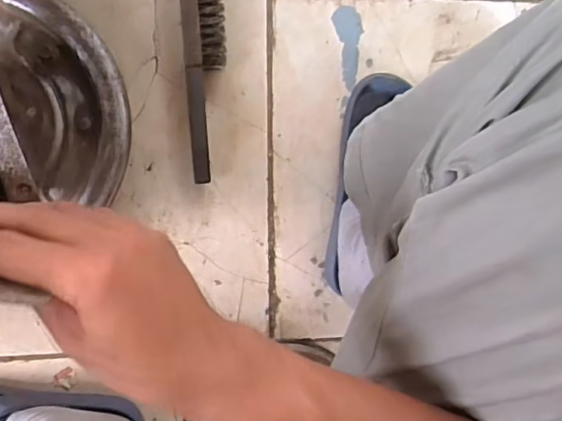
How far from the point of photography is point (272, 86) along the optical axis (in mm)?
614

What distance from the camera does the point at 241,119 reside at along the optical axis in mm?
608

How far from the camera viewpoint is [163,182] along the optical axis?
59.7 centimetres

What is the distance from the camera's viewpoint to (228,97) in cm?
60.0

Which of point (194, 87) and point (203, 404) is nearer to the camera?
point (203, 404)

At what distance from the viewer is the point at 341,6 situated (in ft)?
2.029

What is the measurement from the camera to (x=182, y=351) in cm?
24.6

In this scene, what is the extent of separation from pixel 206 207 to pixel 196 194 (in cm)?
1.8

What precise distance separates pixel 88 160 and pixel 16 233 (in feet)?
1.085

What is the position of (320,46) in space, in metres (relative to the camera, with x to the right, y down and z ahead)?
(0.043, -0.186, 0.618)

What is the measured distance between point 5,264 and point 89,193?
32.5cm

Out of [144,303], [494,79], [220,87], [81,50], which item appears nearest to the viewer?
[144,303]

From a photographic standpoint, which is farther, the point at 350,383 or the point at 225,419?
the point at 350,383

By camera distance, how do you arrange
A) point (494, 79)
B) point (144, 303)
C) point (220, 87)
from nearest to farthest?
point (144, 303), point (494, 79), point (220, 87)

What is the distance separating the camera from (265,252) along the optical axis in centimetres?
62.7

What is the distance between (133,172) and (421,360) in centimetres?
38.2

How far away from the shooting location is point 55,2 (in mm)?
523

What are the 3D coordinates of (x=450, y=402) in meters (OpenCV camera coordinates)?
(0.099, 0.113, 0.323)

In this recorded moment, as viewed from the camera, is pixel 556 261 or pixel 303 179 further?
pixel 303 179

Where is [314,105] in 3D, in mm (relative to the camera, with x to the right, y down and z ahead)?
(37, -120, 622)

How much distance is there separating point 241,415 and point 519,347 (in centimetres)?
14.4

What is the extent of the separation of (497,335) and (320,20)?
43.8 cm

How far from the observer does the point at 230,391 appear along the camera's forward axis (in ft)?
0.833
